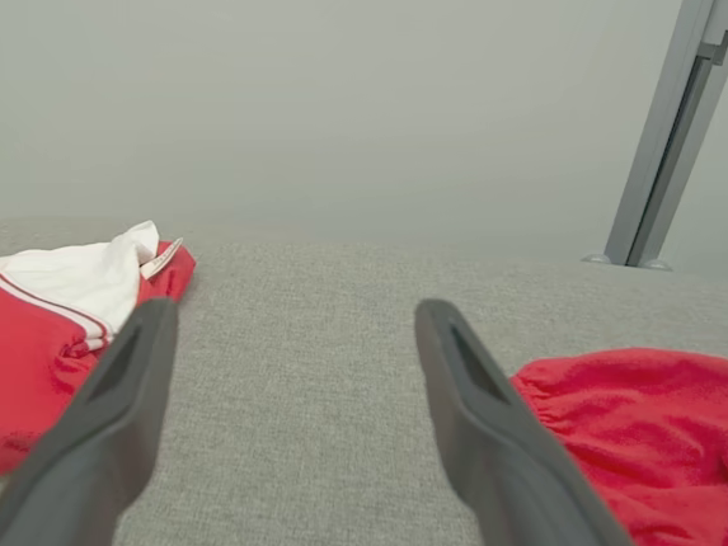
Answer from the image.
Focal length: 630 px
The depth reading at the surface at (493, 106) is 27.1 inches.
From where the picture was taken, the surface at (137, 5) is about 25.9 inches away.
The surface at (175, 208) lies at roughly 30.0 inches from the camera.
